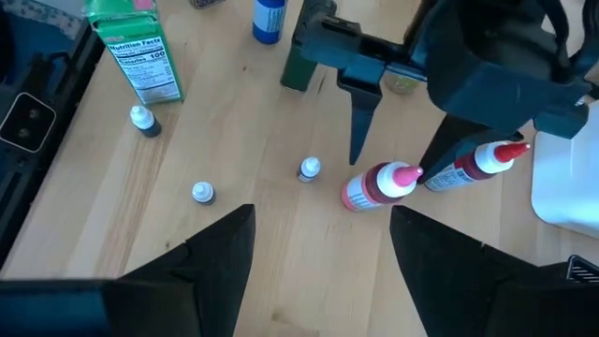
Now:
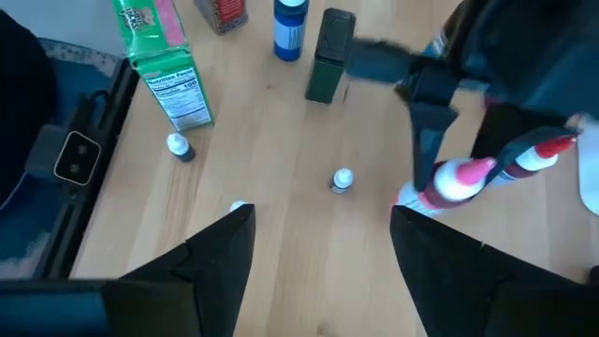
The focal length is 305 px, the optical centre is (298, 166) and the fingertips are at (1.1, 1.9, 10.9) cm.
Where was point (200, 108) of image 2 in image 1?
[169, 82]
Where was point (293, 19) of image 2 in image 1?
[274, 0]
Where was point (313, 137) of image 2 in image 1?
[284, 123]
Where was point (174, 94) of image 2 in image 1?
[140, 63]
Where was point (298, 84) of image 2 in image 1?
[274, 69]
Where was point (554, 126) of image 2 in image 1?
[500, 131]
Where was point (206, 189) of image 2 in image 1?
[169, 167]
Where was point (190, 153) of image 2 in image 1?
[155, 128]
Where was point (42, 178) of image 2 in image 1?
out of view
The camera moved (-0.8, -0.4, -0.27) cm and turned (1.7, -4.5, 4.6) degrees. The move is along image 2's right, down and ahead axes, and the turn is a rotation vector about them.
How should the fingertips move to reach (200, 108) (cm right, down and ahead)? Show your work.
In image 1: (169, 82)
Lens distortion: small
Corrected for the turn = (169, 82) rotated by (-1.7, 4.5, -4.6) degrees = (192, 103)
Disparity in x = 192 - 200 = -8 px, too small to triangulate
Depth ≈ 29.1 cm
Right of the camera = (x - centre x) · depth / focal length = (200 - 298) · 29.1 / 305 = -9.4 cm
Down from the camera = (y - centre y) · depth / focal length = (108 - 166) · 29.1 / 305 = -5.5 cm
From the fingertips = (right, down, depth) - fingertips = (-9.4, -5.5, 29.1) - (1.1, 1.9, 10.9) = (-10.5, -7.4, 18.2) cm
Between the fingers? no
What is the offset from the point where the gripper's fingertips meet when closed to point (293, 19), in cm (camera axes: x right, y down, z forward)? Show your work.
In image 1: (274, 0)
Lens distortion: small
Corrected for the turn = (274, 0) rotated by (-1.7, 4.5, -4.6) degrees = (286, 14)
Disparity in x = 286 - 293 = -7 px, too small to triangulate
Depth ≈ 29.6 cm
Right of the camera = (x - centre x) · depth / focal length = (293 - 298) · 29.6 / 305 = -0.5 cm
Down from the camera = (y - centre y) · depth / focal length = (19 - 166) · 29.6 / 305 = -14.3 cm
From the fingertips = (right, down, depth) - fingertips = (-0.5, -14.3, 29.6) - (1.1, 1.9, 10.9) = (-1.6, -16.2, 18.7) cm
Between the fingers? no
